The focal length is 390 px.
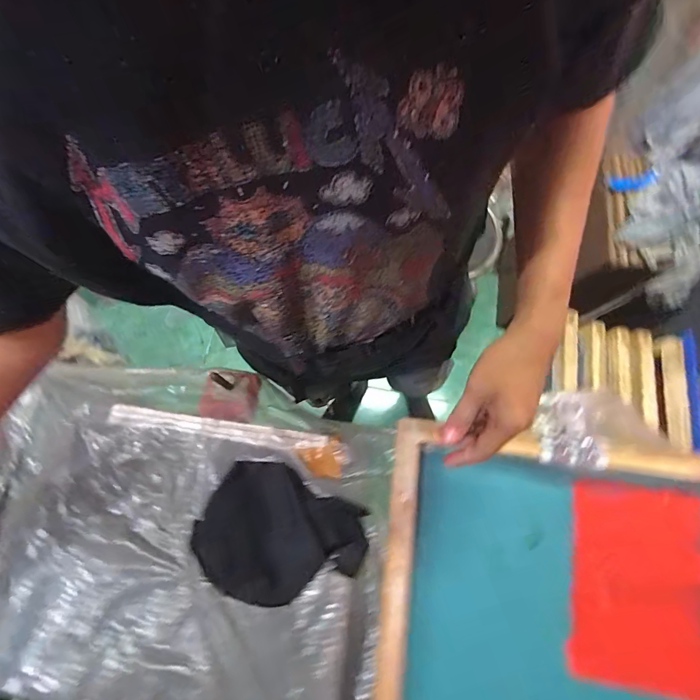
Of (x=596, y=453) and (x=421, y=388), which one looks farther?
(x=421, y=388)

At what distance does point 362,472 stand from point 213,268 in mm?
389

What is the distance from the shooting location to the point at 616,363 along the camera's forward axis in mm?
1059

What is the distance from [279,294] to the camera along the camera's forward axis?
0.945ft

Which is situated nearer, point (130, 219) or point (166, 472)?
point (130, 219)

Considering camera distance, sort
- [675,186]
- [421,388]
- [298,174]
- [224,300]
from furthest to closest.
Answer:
[675,186]
[421,388]
[224,300]
[298,174]

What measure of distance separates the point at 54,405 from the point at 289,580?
1.432ft

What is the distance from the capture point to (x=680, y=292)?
3.511 feet

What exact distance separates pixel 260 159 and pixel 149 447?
19.95 inches

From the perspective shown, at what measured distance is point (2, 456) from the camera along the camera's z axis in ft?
1.889

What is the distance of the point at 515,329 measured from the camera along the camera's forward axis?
353 mm

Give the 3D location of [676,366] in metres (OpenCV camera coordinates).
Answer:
(0.869, 0.043, 1.050)

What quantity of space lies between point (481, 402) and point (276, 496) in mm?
325

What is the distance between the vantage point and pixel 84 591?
51.9cm

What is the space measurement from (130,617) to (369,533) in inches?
12.81

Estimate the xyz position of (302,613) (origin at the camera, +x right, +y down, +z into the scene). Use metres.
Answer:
(-0.060, 0.334, 0.500)

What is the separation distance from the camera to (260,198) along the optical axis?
0.725 feet

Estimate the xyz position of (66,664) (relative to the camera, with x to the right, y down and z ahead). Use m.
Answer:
(-0.353, 0.392, 0.491)

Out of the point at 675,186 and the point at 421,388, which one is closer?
the point at 421,388

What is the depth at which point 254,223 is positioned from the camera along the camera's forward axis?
9.25 inches

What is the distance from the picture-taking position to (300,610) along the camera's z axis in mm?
500

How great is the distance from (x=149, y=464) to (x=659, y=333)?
4.236 ft

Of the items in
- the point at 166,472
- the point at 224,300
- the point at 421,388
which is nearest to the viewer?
the point at 224,300
